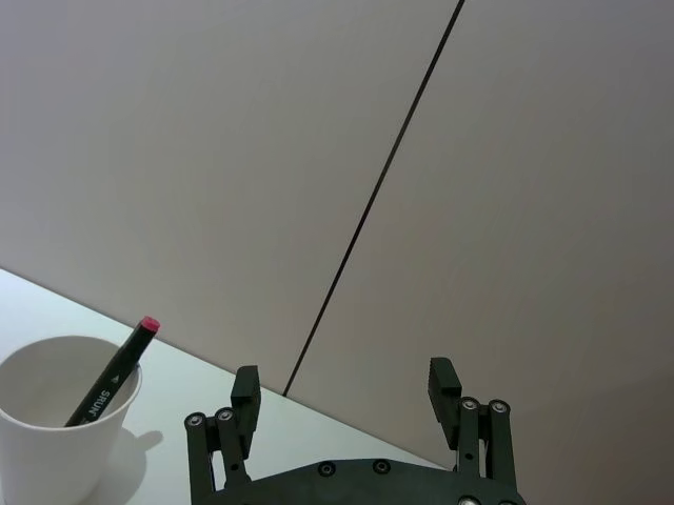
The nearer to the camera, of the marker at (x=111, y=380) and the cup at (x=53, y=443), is the cup.
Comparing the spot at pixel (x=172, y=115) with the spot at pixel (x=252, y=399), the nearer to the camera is the spot at pixel (x=252, y=399).
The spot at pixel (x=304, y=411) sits 0.480 meters from the camera.
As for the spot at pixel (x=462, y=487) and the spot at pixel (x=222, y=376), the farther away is the spot at pixel (x=222, y=376).
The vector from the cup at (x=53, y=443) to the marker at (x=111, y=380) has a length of 0.052 meters.
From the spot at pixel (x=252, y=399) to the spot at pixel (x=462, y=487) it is 0.075 meters.
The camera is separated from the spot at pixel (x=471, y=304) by 0.406 meters.
